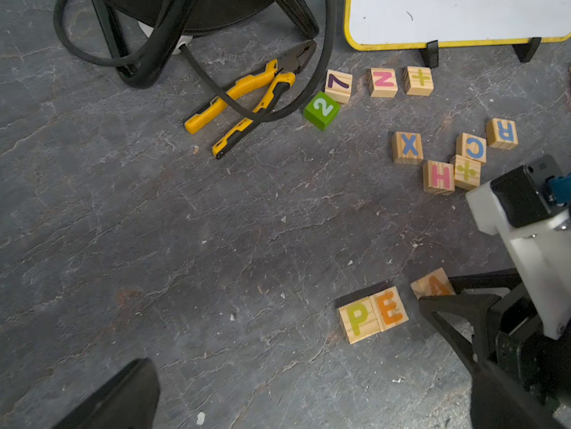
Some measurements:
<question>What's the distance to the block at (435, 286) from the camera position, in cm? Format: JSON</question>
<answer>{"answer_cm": 30.8}</answer>
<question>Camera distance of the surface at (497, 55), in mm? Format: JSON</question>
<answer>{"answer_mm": 408}</answer>
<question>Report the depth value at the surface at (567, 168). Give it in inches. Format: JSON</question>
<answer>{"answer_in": 14.3}</answer>
